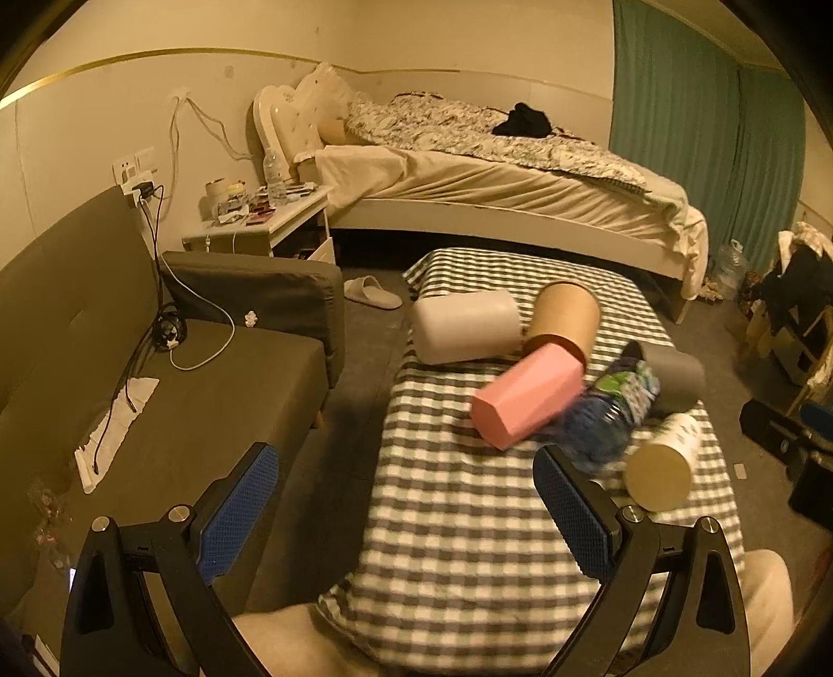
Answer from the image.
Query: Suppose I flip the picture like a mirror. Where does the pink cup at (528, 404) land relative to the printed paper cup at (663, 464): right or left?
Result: right
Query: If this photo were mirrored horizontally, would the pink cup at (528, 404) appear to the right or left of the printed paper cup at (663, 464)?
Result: right
